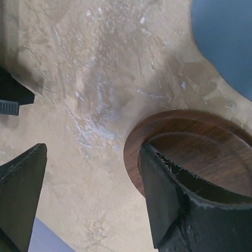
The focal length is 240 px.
**The round dark brown coaster located at (212, 156), left or right of the fingertips, and how much?**
For the round dark brown coaster located at (212, 156): 66mm to the right.

